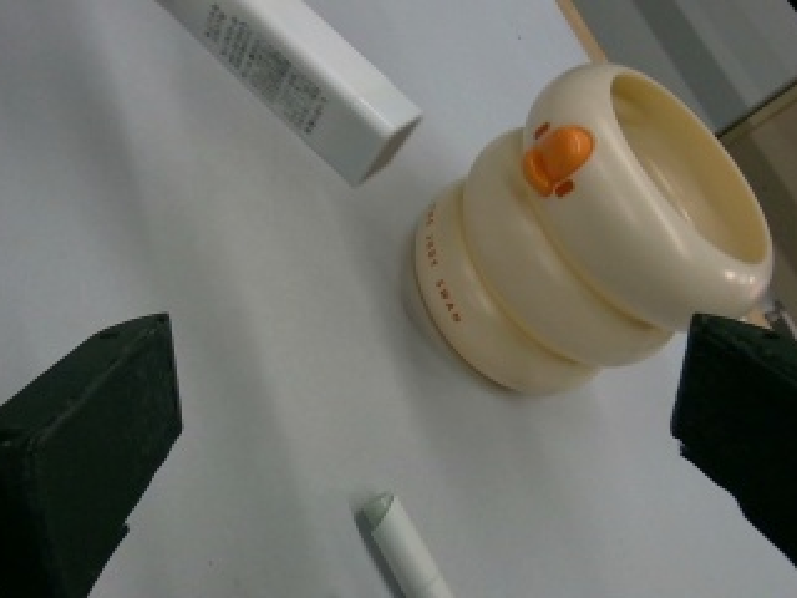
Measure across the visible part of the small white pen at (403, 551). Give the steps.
Real size ≈ 1.3 cm
Opposite edges: (386, 562), (423, 541)
Size in pixels = √((423 - 386)² + (562 - 541)²) = 43 px
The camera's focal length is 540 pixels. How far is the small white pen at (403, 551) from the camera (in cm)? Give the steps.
Distance from the camera = focal length · real size / size in pixels = 540 · 1.3 / 43 = 16.3 cm
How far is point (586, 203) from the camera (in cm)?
15.6
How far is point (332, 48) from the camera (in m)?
0.125
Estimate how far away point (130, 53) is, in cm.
20.8
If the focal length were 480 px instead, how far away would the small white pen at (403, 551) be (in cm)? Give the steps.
Distance from the camera = focal length · real size / size in pixels = 480 · 1.3 / 43 = 14.5 cm
